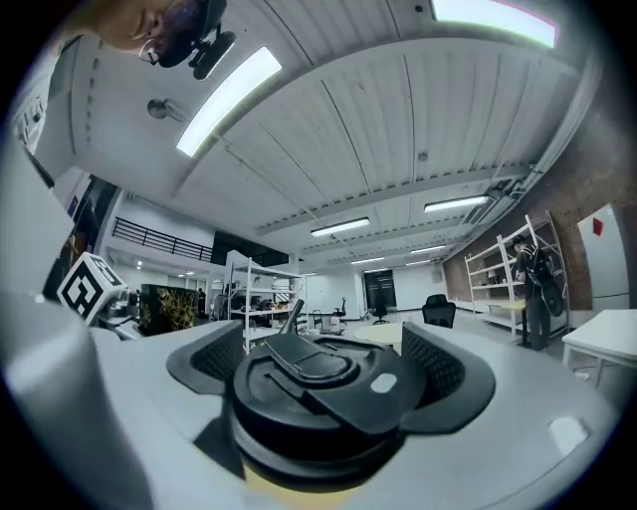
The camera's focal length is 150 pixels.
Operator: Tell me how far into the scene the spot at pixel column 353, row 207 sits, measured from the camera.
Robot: 2.34 m
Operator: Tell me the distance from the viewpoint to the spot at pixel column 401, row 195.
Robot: 2.02 m
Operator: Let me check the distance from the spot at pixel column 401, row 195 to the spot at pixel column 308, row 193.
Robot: 1.44 m
